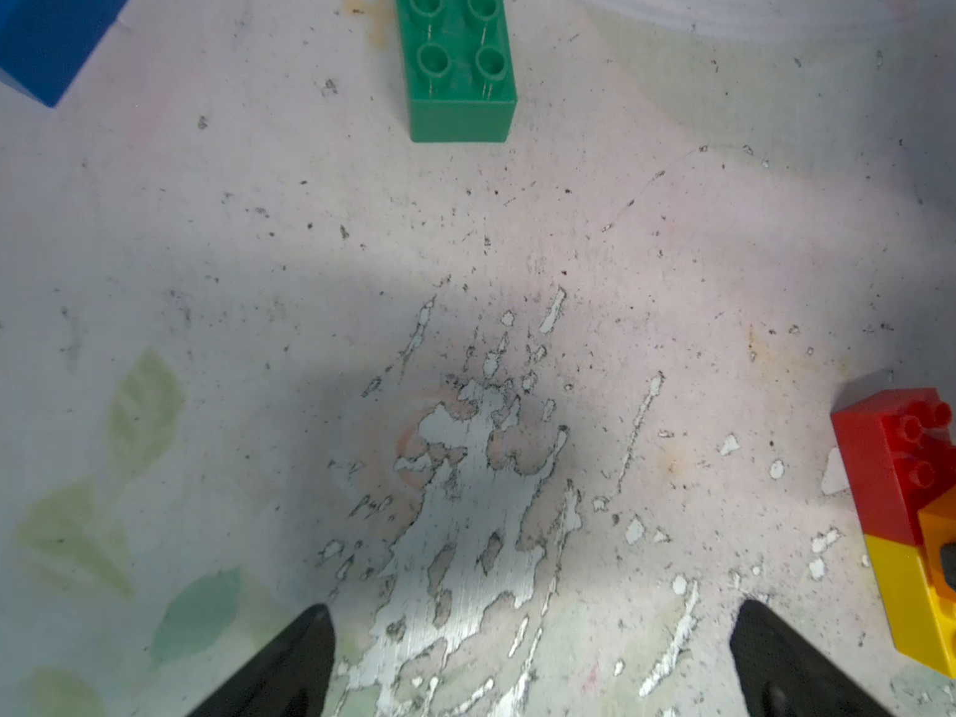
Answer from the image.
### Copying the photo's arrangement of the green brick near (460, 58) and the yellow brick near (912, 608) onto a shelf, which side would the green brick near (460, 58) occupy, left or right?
left

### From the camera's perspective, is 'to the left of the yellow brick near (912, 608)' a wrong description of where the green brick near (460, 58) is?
no

